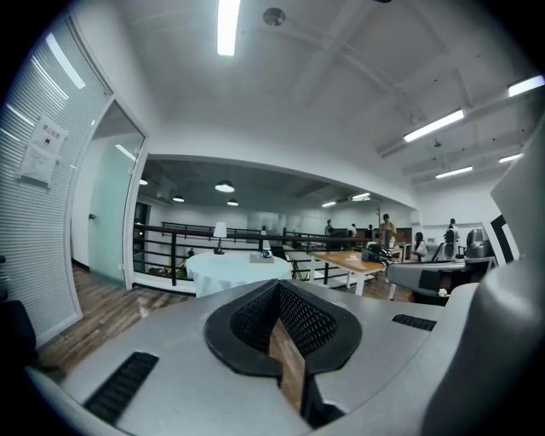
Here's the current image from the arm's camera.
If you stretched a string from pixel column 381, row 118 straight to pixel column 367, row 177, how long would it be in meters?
1.44
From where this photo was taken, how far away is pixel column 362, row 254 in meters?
1.53
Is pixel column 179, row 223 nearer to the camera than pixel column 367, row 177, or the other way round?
pixel column 367, row 177
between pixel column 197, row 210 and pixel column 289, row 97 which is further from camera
pixel column 197, row 210
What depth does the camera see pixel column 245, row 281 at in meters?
0.76
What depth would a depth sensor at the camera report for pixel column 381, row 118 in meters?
1.99
